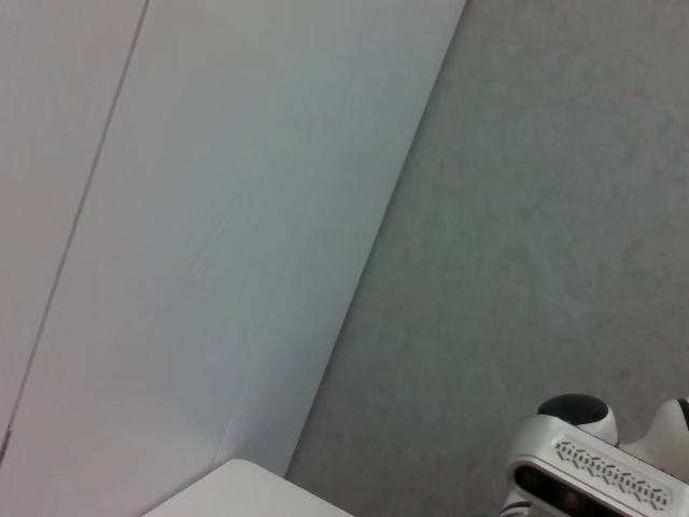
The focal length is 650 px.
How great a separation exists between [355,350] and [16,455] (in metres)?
0.766

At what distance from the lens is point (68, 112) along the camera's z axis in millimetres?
373

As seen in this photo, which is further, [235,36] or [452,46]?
[452,46]

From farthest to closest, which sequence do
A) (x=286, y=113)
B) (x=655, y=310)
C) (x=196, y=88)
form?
1. (x=655, y=310)
2. (x=286, y=113)
3. (x=196, y=88)

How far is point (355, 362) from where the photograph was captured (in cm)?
117.3

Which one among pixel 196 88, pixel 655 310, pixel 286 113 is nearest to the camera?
pixel 196 88

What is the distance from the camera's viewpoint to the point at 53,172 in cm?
37.9

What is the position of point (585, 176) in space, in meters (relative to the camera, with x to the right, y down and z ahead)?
(0.388, -0.134, 1.035)

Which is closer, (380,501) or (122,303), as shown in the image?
(122,303)

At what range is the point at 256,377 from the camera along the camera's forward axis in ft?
2.760

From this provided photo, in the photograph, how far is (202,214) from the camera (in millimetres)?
552

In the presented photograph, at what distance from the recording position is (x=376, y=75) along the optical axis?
2.680ft

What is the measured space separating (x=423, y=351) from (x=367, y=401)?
0.139m

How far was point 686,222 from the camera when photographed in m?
0.999

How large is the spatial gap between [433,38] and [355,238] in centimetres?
31.8

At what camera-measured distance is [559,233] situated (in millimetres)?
1054

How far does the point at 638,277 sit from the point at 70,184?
35.07 inches

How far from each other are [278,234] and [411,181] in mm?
452

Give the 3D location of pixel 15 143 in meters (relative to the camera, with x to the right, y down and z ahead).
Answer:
(-0.168, -0.062, 0.347)

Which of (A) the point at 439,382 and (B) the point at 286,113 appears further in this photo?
(A) the point at 439,382

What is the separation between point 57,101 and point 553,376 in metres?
0.915

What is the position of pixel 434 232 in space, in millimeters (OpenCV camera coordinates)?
(165, -50, 1113)

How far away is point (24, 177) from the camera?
0.361 meters
